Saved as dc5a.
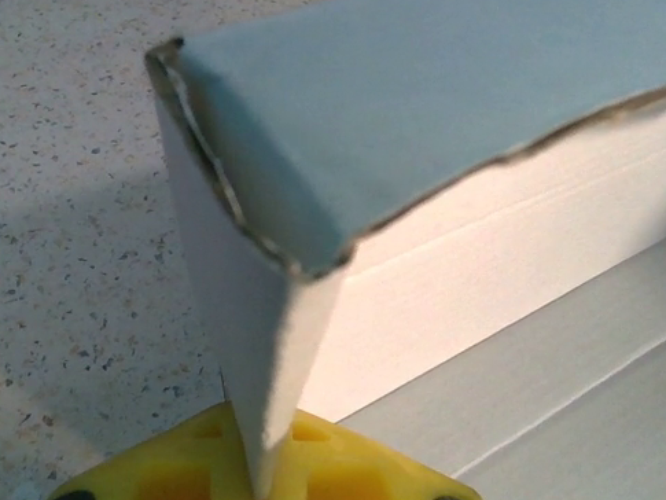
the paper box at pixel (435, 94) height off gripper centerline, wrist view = up by 6 cm
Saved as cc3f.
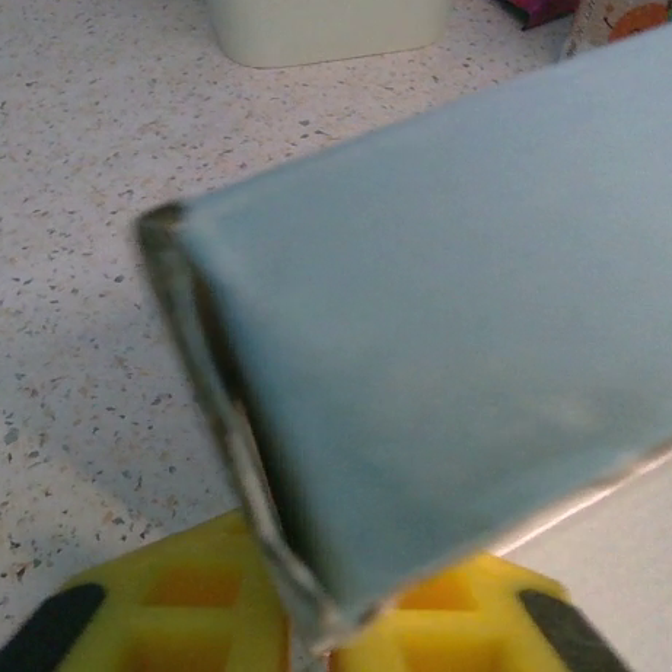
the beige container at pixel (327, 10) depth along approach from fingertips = 23 cm
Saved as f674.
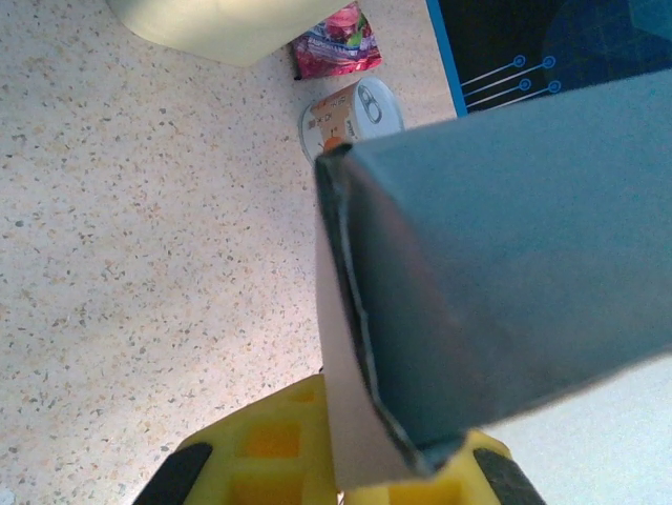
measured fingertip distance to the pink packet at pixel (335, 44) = 36 cm
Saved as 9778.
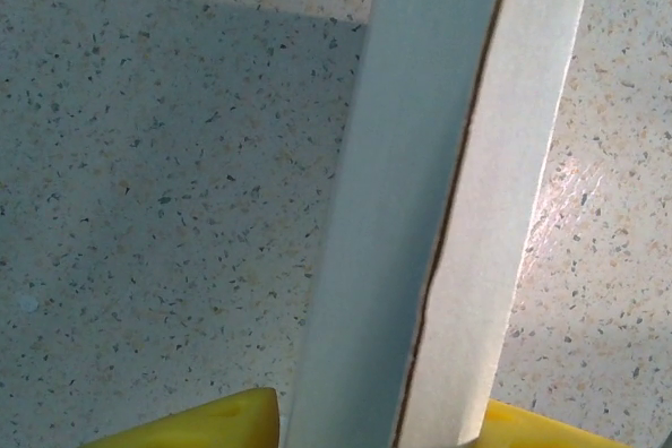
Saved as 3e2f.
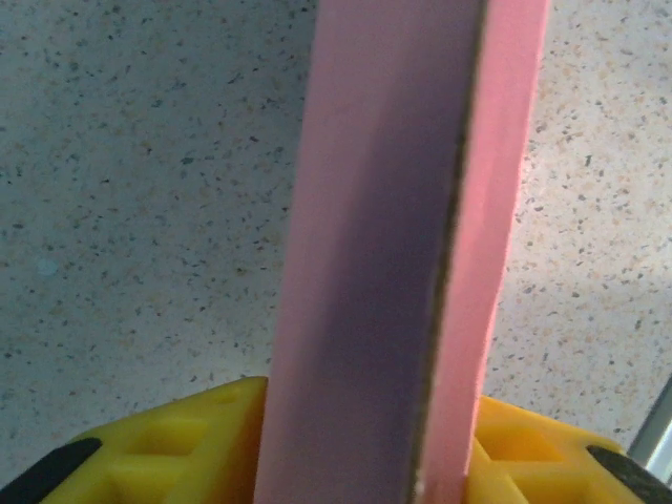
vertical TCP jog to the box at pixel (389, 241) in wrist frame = up by 5 cm
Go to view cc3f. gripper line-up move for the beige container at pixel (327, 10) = right by 1 cm, up by 8 cm
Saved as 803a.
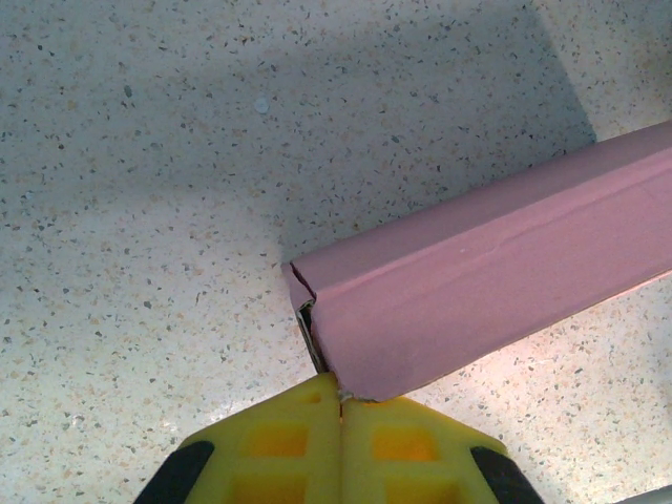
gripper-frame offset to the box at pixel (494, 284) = right by 3 cm, up by 2 cm, forward by 1 cm
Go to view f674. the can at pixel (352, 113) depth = 32 cm
